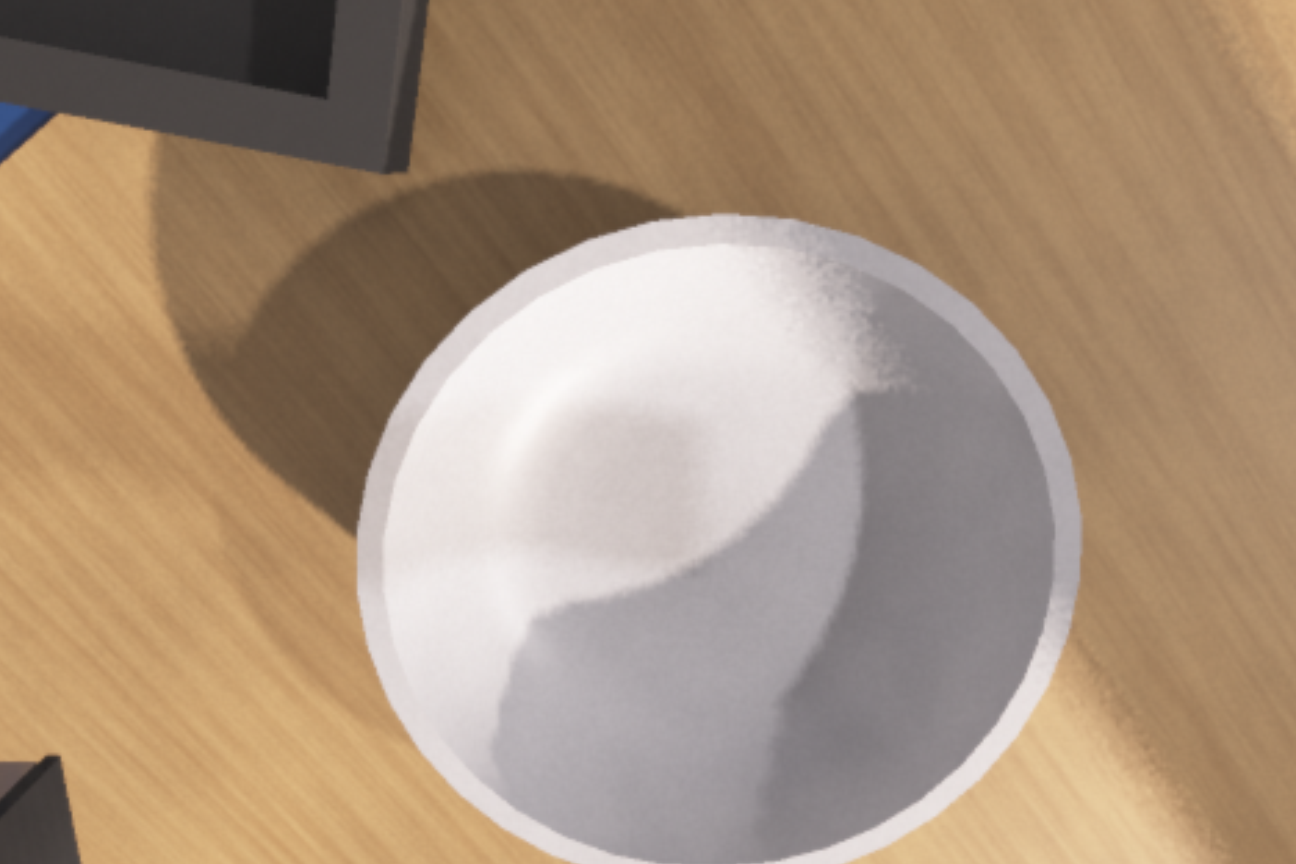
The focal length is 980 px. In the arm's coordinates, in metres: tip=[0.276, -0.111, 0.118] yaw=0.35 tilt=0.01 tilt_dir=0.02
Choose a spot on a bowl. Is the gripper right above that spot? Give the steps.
Bowl: at (718, 552)
Spot straight below the gripper: (715, 574)
Offset right in the picture ≈ 0.001 m
Offset up in the picture ≈ 0.003 m
Picture right, in the arm's axes = (cos(yaw), sin(yaw)) = (cos(0.35), sin(0.35)) = (0.939, 0.343)
Picture up, in the arm's axes = (-sin(yaw), cos(yaw)) = (-0.343, 0.939)
Move = offset right * picture right + offset up * picture up = 0.001 * (0.939, 0.343) + 0.003 * (-0.343, 0.939) = (0.000, 0.003) m
Target = tip + move = (0.276, -0.111) + (0.000, 0.003) = (0.276, -0.108) m
Distance to move = sqrt(0.000^2 + 0.003^2) = 0.003 m
Lined up (within 0.02 m)? 0.003 < 0.02, so yes
